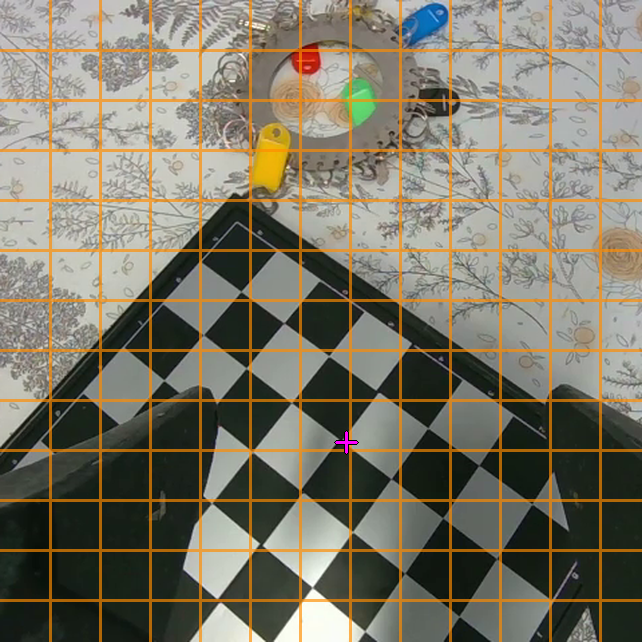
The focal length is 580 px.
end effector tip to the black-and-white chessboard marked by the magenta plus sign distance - 19.1 cm
